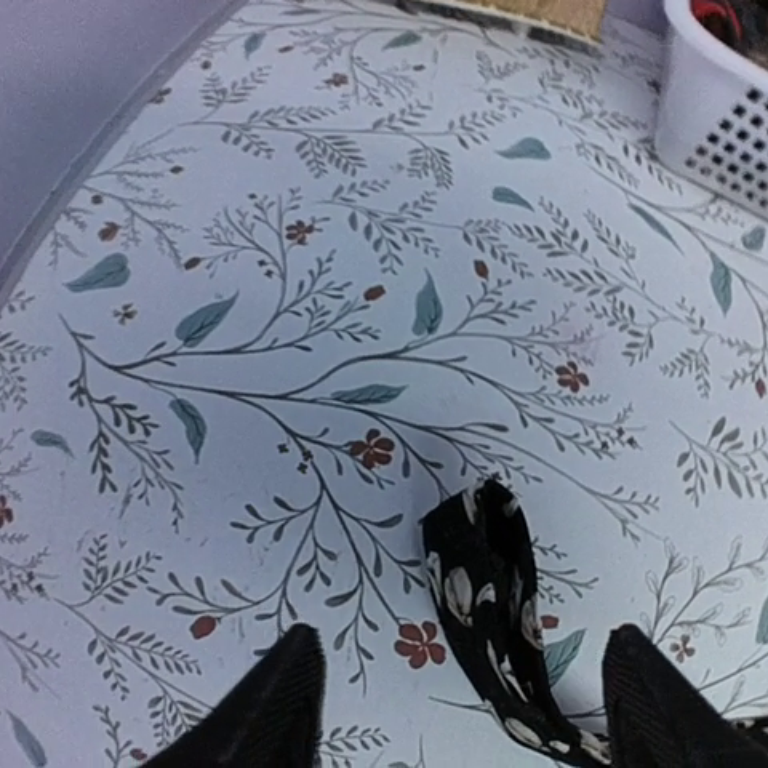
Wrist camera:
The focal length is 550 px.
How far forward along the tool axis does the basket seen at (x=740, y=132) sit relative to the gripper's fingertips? It's 0.21 m.
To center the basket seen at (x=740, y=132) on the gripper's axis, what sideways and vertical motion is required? Move 0.14 m to the right and 0.10 m up.
